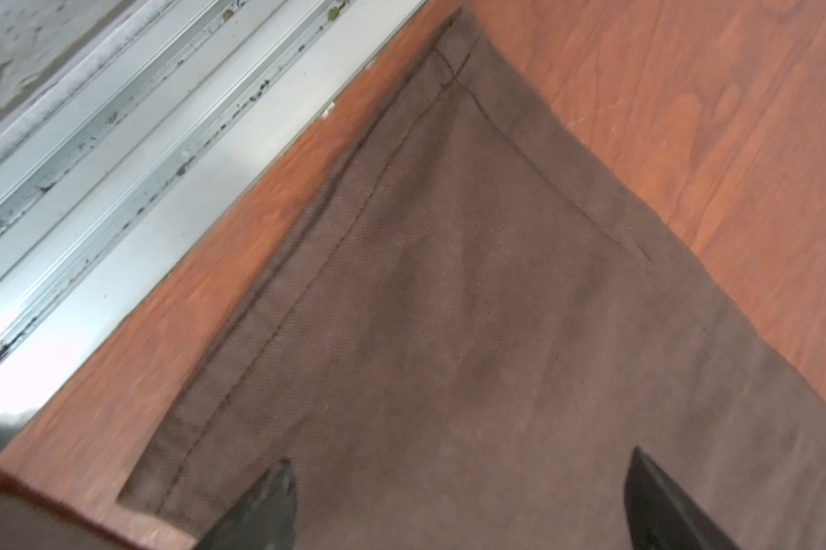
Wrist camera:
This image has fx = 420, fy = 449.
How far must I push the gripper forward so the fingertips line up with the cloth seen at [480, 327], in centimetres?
9.0 centimetres or so.
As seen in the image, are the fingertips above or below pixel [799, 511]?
The fingertips appear above pixel [799, 511] in the image.
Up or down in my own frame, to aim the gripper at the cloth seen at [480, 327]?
The gripper should go down.
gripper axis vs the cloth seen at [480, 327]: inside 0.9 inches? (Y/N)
N
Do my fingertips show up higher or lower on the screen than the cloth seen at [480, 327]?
In the shot, the fingertips appear lower than the cloth seen at [480, 327].
